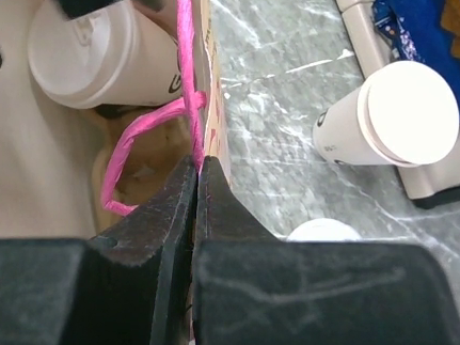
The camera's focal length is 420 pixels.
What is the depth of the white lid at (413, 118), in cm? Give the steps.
Actual size ≈ 8.8 cm
Edges: (413, 62), (413, 163)
Size in the image = 163 - 62 = 101 px
Depth = focal length × actual size / size in the image = 420 × 8.8 / 101 = 36.6 cm
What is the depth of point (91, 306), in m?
0.04
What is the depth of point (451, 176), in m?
0.46
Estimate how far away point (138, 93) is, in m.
0.30
